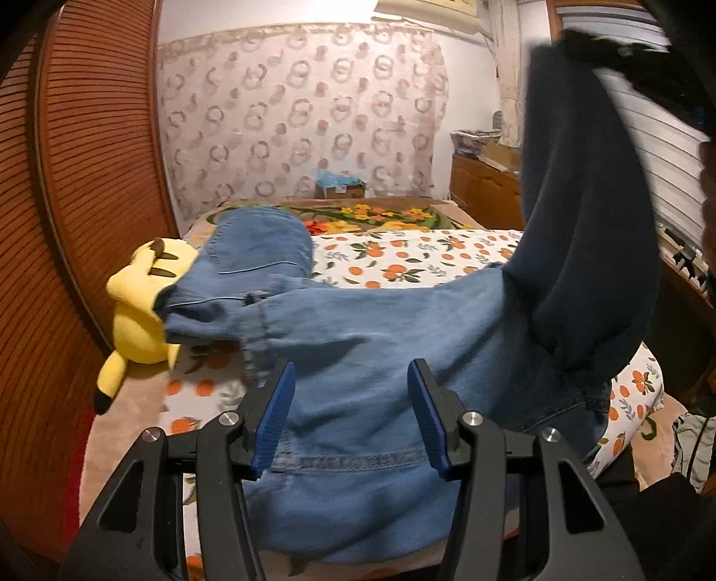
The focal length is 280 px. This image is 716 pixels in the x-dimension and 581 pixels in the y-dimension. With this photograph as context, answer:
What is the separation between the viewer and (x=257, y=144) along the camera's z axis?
68.78 inches

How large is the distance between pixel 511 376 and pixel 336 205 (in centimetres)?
137.3

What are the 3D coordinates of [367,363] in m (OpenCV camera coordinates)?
(0.012, 0.047, 0.201)

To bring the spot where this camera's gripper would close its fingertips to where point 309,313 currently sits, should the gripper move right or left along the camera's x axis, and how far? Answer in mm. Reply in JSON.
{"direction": "left", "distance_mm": 31}

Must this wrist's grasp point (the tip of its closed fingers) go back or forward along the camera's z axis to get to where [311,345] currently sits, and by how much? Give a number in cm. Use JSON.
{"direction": "forward", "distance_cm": 6.9}

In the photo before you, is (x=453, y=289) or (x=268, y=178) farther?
(x=268, y=178)

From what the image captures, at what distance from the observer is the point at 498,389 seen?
197 mm

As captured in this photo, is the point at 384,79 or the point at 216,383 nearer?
the point at 216,383

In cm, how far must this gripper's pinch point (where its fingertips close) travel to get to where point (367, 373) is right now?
6.9

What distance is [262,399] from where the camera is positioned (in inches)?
3.45

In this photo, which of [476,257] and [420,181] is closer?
[476,257]

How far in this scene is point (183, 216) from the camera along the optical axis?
1.908m

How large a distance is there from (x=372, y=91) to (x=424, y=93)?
1.452ft

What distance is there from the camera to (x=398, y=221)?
1.297 m

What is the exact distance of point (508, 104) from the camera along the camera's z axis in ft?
4.946

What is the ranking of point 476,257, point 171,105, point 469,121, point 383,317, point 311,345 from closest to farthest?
point 311,345 → point 383,317 → point 476,257 → point 171,105 → point 469,121

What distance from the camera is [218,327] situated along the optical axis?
0.746 ft

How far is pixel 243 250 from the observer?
35.3cm

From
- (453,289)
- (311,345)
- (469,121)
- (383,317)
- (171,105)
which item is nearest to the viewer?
(311,345)

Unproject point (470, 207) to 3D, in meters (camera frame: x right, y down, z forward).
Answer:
(1.001, -0.779, 2.063)

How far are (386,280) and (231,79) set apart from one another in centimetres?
208.7

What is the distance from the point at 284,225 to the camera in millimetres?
403

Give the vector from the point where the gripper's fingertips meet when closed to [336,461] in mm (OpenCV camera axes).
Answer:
(-9, 71, 29)

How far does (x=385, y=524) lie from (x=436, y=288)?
0.220 metres

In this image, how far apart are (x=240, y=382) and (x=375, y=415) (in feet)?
0.458

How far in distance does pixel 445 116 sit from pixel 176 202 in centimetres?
235.1

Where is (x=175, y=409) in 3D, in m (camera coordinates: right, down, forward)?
(-0.166, 0.104, 0.210)
